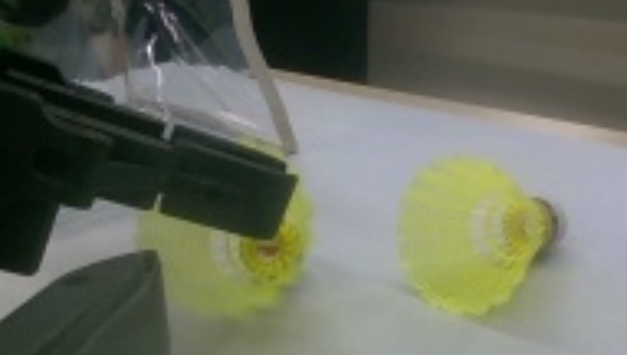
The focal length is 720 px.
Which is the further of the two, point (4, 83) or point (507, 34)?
point (507, 34)

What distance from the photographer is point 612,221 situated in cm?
35.3

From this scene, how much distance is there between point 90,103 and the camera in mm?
249

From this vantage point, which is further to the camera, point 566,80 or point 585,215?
point 566,80

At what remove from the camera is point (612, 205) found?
374mm

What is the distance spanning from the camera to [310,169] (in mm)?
454

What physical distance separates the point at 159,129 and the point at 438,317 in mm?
128

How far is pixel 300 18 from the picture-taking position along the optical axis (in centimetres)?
147.9

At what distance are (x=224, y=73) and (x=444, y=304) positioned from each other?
23.8 centimetres

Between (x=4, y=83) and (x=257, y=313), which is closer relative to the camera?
(x=4, y=83)

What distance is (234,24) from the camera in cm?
42.7

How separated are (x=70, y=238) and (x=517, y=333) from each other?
0.756 feet

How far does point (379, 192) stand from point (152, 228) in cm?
15.8

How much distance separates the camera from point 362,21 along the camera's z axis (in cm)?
156.8

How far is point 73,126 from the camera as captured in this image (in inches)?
8.26

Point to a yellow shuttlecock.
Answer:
(237, 251)

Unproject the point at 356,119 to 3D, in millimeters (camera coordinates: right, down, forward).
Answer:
(34, -43, 549)

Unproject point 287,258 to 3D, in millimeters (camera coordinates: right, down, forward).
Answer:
(-10, 35, 313)
